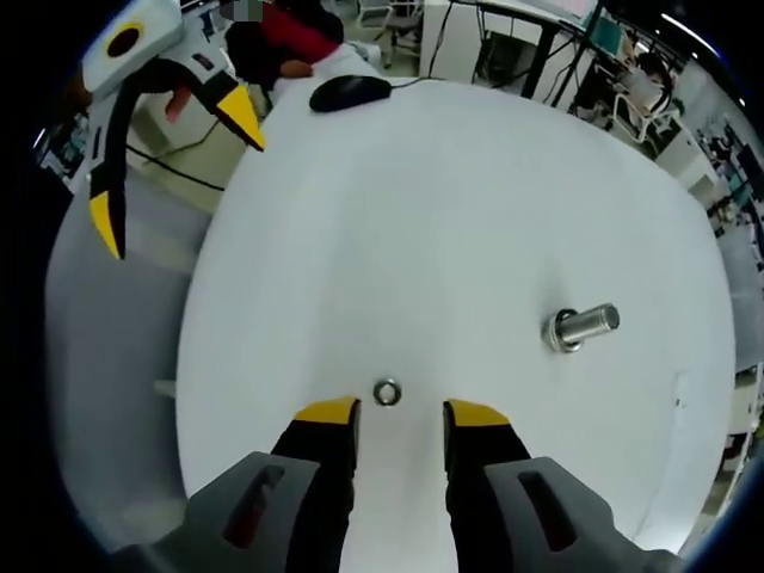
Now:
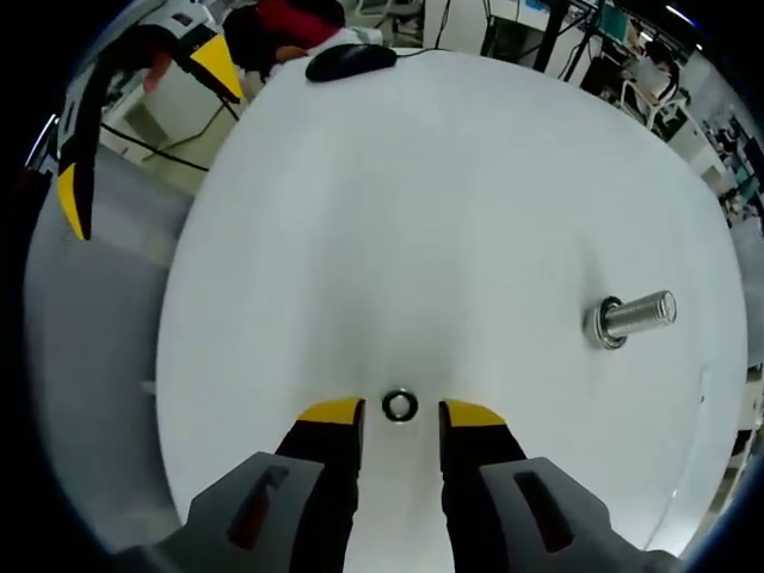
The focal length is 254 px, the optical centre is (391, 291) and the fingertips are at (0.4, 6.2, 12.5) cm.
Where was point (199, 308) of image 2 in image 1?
[221, 315]
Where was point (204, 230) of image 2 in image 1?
[224, 247]
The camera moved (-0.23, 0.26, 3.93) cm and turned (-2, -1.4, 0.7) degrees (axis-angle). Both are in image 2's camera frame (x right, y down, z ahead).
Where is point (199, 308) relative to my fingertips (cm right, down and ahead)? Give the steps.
Same point in image 1: (221, 315)
Lens distortion: too large to triangulate
Estimated depth ~ 14.1 cm
Right of the camera ~ -13.4 cm
Down from the camera ~ 1.2 cm
From the fingertips = (right, down, depth) - fingertips = (-13.4, 1.2, 14.1) - (0.4, 6.2, 12.5) = (-13.8, -5.0, 1.6) cm
Between the fingers? no
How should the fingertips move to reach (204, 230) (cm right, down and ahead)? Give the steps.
Same point in image 1: (224, 247)
Lens distortion: too large to triangulate
Estimated depth ~ 15.8 cm
Right of the camera ~ -14.9 cm
Down from the camera ~ -4.9 cm
From the fingertips = (right, down, depth) - fingertips = (-14.9, -4.9, 15.8) - (0.4, 6.2, 12.5) = (-15.3, -11.1, 3.3) cm
Between the fingers? no
